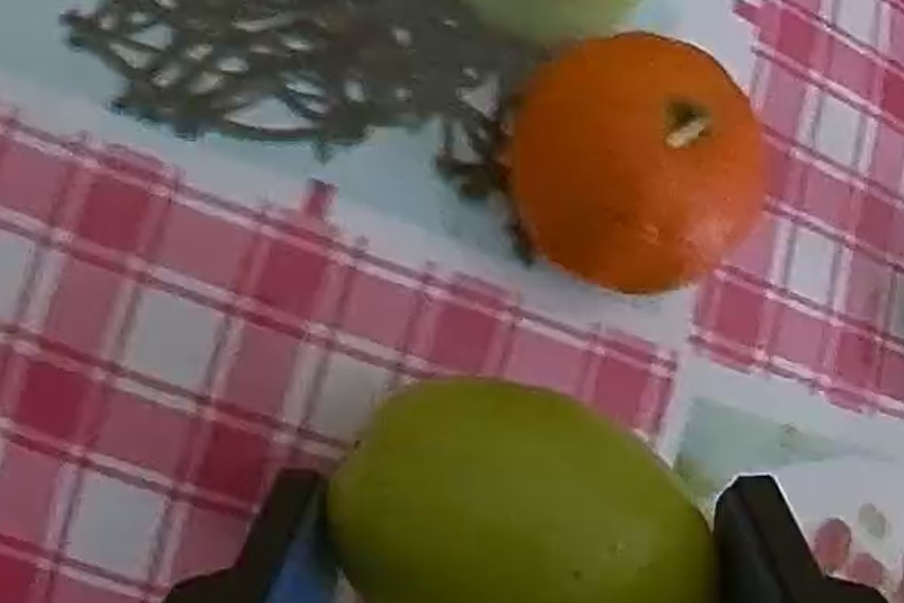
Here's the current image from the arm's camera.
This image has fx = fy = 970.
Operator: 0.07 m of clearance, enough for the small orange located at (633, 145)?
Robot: yes
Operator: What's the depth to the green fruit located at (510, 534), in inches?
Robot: approximately 4.0 in
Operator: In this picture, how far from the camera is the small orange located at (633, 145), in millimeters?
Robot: approximately 122 mm
